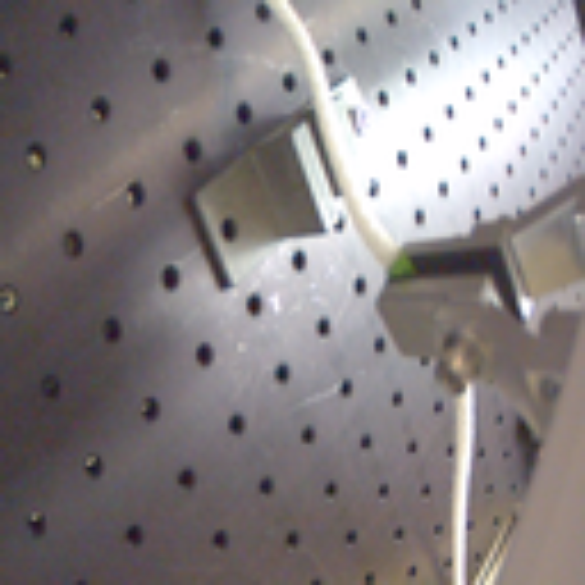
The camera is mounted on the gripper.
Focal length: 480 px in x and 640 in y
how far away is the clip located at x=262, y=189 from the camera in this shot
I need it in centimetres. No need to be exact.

18

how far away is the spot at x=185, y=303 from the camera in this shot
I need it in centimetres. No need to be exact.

17

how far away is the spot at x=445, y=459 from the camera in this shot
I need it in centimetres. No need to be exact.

26

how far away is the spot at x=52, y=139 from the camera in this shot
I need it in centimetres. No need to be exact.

14

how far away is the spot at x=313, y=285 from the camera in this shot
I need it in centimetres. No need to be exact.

20

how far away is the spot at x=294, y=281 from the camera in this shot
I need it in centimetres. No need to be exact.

20

